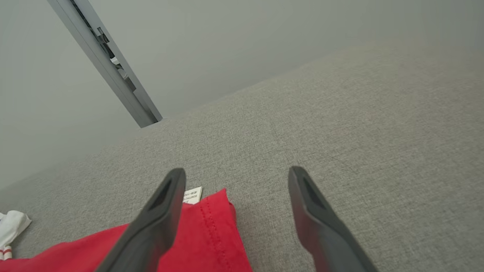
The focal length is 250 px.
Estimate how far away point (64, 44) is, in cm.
56.4
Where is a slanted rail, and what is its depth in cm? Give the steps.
Pixel: (94, 44)
Edges: (75, 40), (102, 22)
Size in the image = sqrt((102 - 75)**2 + (40 - 22)**2) = 32 px
True size ~ 7.3 cm
Depth = focal length * true size / size in the image = 250 * 7.3 / 32 = 57.0 cm
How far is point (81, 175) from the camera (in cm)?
33.5
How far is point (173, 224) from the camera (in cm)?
8.5
